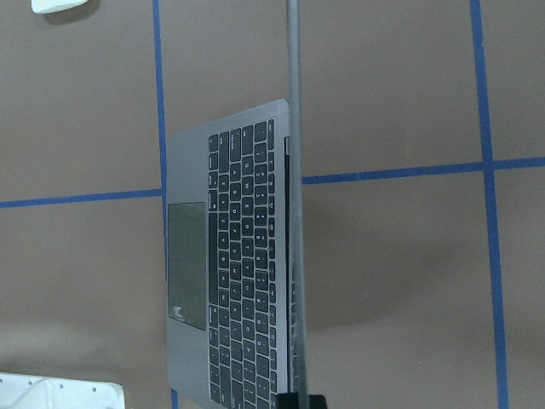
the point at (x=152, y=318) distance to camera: 54.9 cm.
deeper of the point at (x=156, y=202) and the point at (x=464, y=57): The point at (x=156, y=202).
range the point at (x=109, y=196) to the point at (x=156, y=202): 7.8 cm.
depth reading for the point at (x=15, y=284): 62.0 cm.
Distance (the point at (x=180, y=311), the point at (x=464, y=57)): 43.1 cm.
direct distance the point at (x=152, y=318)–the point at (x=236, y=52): 37.6 cm.
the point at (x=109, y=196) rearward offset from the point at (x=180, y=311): 10.5 cm.
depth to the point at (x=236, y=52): 51.3 cm.
